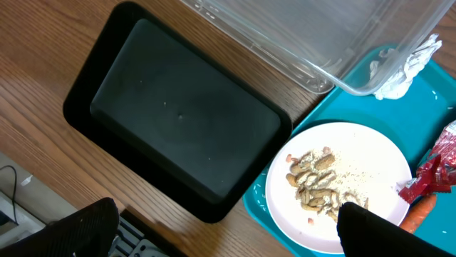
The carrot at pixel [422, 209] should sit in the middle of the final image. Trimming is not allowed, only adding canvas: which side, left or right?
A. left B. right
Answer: B. right
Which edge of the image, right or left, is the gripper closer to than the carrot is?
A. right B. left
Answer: B. left
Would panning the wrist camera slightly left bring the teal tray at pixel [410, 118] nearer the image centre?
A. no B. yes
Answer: A. no
